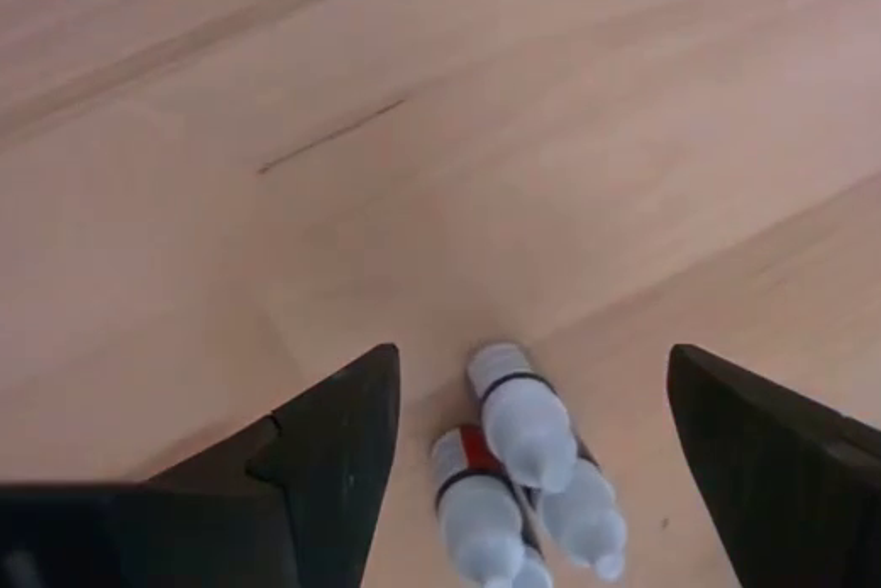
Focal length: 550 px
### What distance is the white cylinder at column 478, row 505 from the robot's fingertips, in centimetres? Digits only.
2.8

